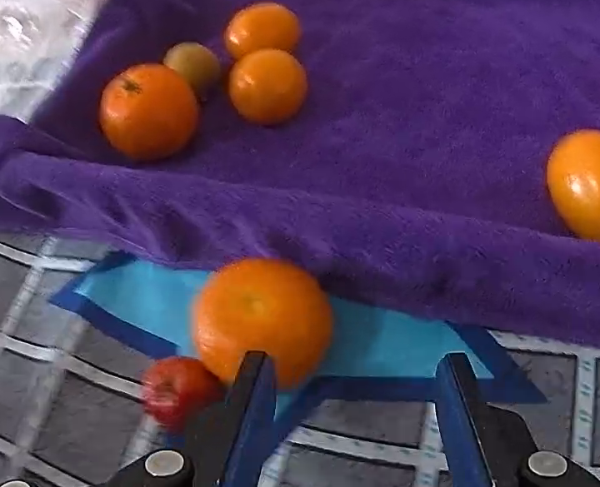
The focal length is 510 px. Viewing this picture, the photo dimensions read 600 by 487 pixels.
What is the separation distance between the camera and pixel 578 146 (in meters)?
0.14

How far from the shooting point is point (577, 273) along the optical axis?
0.12m

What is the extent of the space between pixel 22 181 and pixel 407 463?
0.18 metres

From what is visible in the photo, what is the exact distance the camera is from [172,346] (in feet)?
0.55

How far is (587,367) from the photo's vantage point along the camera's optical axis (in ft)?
0.43

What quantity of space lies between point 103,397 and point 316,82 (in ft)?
0.52

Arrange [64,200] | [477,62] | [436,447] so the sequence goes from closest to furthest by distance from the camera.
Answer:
[436,447] < [64,200] < [477,62]

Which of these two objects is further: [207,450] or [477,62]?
[477,62]

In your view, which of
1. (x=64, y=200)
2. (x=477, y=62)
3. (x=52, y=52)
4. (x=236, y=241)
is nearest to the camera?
(x=236, y=241)

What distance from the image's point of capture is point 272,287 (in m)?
0.14

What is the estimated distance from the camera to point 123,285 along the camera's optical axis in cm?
18.6

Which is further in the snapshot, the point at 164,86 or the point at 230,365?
the point at 164,86

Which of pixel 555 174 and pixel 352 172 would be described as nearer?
pixel 555 174

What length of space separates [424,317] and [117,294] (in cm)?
11.1

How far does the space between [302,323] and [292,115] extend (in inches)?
4.09

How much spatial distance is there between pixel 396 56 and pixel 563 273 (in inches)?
5.82

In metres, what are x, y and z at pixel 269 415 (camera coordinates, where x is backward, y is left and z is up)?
(-0.107, 0.007, -0.037)

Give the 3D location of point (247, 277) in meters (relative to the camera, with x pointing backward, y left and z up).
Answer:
(-0.142, 0.015, -0.009)

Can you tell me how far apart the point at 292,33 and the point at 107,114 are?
0.10 m

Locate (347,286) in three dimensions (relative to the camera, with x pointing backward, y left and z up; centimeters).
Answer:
(-15.5, -1.4, -1.3)

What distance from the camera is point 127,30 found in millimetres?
242

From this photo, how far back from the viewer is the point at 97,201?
0.18m

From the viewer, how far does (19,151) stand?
0.624ft
